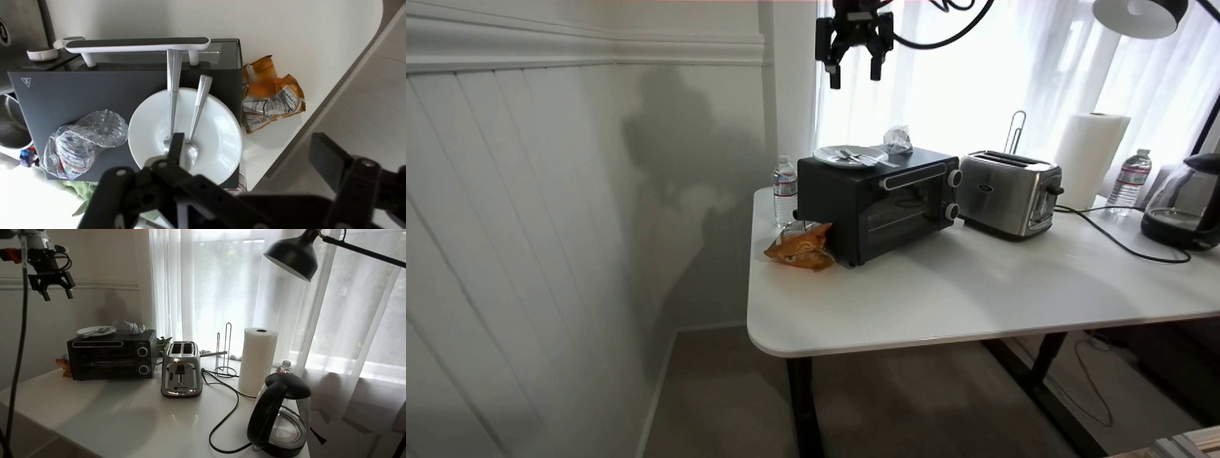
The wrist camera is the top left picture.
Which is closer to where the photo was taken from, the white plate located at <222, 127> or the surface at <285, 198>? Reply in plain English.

For the white plate located at <222, 127> versus the surface at <285, 198>, closer to the camera is the surface at <285, 198>.

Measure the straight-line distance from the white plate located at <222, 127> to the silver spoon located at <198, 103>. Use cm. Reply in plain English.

The straight-line distance between the white plate located at <222, 127> and the silver spoon located at <198, 103> is 5.0 cm.

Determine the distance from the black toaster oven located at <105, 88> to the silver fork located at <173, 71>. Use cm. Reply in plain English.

The 3D distance between the black toaster oven located at <105, 88> and the silver fork located at <173, 71> comes to 11.8 cm.

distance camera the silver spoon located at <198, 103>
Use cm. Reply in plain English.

The distance between the camera and the silver spoon located at <198, 103> comes out to 31.3 cm.

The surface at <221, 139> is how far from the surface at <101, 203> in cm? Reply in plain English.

In the real scene, the surface at <101, 203> and the surface at <221, 139> are separated by 26.0 cm, point to point.

